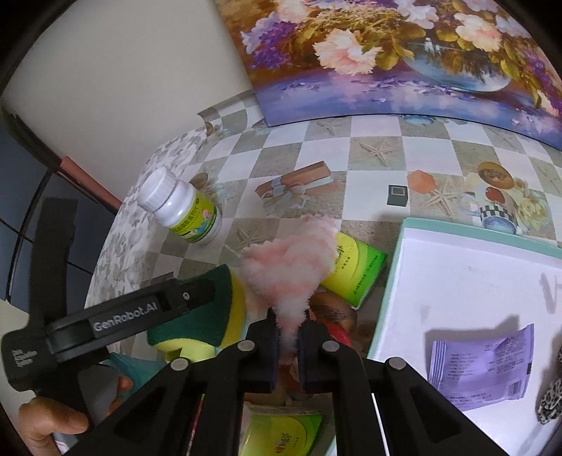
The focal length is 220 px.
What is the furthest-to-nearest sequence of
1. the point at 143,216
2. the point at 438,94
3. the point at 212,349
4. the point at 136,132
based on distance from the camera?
the point at 136,132, the point at 143,216, the point at 438,94, the point at 212,349

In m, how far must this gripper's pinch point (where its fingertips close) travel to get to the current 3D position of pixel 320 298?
0.060

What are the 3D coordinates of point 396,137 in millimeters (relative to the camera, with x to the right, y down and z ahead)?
(138, -135, 215)

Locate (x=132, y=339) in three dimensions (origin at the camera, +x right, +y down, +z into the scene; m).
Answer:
(-0.241, 0.147, 0.256)

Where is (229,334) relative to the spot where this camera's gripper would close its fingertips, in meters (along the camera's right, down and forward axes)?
(-0.044, 0.032, 0.025)

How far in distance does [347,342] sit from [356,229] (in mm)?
101

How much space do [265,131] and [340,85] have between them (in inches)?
5.95

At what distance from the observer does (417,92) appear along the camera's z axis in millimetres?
188

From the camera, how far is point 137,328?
8.3 centimetres

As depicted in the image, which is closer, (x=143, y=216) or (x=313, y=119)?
(x=313, y=119)

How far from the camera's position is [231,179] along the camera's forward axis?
0.991ft

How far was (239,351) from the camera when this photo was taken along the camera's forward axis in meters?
0.072

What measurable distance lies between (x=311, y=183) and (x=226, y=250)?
126 millimetres

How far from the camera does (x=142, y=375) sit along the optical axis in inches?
5.33

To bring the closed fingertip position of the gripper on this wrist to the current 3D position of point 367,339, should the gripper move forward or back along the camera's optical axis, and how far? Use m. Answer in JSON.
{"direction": "forward", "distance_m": 0.021}

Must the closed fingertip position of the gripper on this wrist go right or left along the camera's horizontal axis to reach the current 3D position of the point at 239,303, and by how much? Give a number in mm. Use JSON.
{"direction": "left", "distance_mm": 38}

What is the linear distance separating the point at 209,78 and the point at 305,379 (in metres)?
0.535

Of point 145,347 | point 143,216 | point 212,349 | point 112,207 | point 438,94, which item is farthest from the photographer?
point 112,207

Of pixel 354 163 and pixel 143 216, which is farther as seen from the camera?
pixel 143 216

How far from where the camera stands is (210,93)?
0.385 metres

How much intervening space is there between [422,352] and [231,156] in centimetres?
36.6

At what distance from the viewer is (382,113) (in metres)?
0.237

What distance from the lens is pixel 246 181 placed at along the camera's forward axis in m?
0.285

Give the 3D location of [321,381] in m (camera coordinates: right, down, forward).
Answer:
(0.012, 0.046, 0.062)

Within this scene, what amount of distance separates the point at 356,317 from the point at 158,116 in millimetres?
686

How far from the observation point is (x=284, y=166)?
26.7cm

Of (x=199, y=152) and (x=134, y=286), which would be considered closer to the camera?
(x=134, y=286)
